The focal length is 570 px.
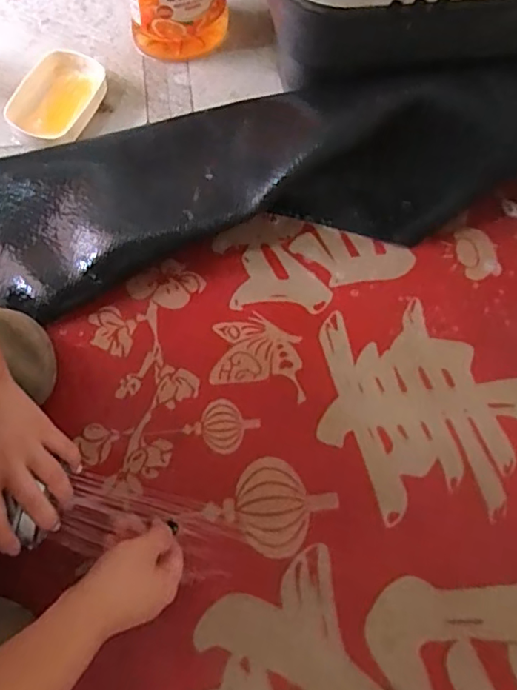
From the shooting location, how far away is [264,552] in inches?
20.33

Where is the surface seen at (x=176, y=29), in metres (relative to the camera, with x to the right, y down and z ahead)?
(-0.096, -0.369, 0.624)

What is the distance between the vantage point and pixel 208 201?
1.842 ft

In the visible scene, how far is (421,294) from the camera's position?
0.604m

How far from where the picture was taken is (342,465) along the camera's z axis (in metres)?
0.548

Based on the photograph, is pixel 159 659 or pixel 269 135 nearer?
pixel 159 659

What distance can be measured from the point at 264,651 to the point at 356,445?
18.9cm

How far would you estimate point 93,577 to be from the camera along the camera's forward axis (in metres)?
0.391

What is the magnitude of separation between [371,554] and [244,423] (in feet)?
0.507

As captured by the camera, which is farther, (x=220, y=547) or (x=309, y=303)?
(x=309, y=303)

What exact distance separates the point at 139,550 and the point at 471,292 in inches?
16.17

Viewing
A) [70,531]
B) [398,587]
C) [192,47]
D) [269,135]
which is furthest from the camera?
[192,47]

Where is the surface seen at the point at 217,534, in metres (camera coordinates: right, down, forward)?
(-0.039, 0.163, 0.513)

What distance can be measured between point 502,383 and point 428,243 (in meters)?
0.159

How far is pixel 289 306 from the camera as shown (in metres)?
0.586

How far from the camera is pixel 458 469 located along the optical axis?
55.7 centimetres

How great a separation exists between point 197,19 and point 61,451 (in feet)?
1.645

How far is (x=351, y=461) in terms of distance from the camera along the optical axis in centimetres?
55.0

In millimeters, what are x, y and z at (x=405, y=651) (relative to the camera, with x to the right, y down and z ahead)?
(115, 246, 507)

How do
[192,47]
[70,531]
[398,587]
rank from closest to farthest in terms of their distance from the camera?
[70,531] < [398,587] < [192,47]

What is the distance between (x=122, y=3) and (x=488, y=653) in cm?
80.3

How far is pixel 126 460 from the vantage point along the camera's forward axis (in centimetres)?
52.9

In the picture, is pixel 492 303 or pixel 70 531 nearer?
pixel 70 531
